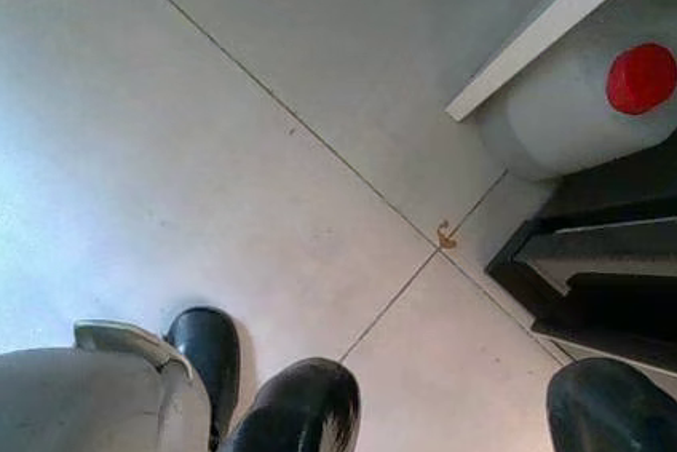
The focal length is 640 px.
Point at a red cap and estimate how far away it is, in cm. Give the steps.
Location: (642, 74)
Endpoints: (627, 52), (654, 106)
Size in pixels = √((654 - 627)² + (106 - 52)²) = 60 px
Actual size ≈ 4.2 cm
Depth = focal length · actual size / size in pixels = 640 · 4.2 / 60 = 44.8 cm
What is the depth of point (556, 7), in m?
0.404
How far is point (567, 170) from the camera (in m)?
0.575
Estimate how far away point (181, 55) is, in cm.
59.4
